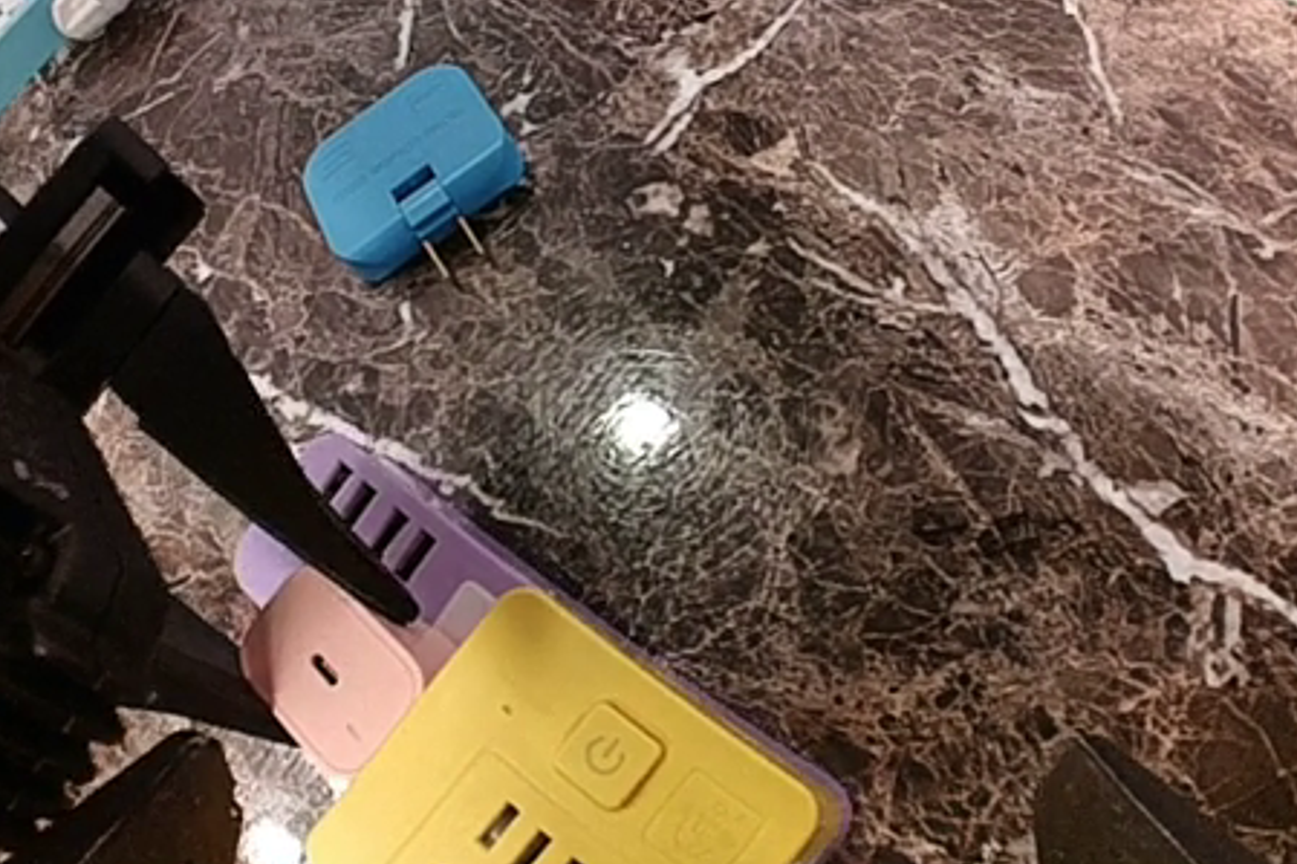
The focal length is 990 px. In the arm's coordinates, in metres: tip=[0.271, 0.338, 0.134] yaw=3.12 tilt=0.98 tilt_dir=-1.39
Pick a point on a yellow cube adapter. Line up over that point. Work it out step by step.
Yellow cube adapter: at (558, 833)
Where the gripper would land: (716, 804)
Offset right in the picture ≈ -0.022 m
Offset up in the picture ≈ -0.004 m
Picture right, in the arm's axes = (cos(yaw), sin(yaw)) = (cos(3.12), sin(3.12)) = (-1.000, 0.022)
Picture up, in the arm's axes = (-sin(yaw), cos(yaw)) = (-0.022, -1.000)
Move = offset right × picture right + offset up × picture up = -0.022 × (-1.000, 0.022) + (-0.004) × (-0.022, -1.000) = (0.022, 0.004) m
Target = tip + move = (0.271, 0.338) + (0.022, 0.004) = (0.293, 0.342) m
Length of the move = √(0.022² + 0.004²) = 0.022 m
Lined up before moving (within 0.02 m)? 0.022 ≥ 0.02, so no
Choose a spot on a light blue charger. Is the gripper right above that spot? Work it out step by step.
Light blue charger: at (397, 183)
Where the gripper would land: (716, 804)
Offset right in the picture ≈ -0.109 m
Offset up in the picture ≈ 0.176 m
Picture right, in the arm's axes = (cos(yaw), sin(yaw)) = (cos(3.12), sin(3.12)) = (-1.000, 0.022)
Picture up, in the arm's axes = (-sin(yaw), cos(yaw)) = (-0.022, -1.000)
Move = offset right × picture right + offset up × picture up = -0.109 × (-1.000, 0.022) + 0.176 × (-0.022, -1.000) = (0.105, -0.178) m
Target = tip + move = (0.271, 0.338) + (0.105, -0.178) = (0.376, 0.160) m
Length of the move = √(0.105² + (-0.178)²) = 0.207 m
Lined up (within 0.02 m)? 0.207 ≥ 0.02, so no
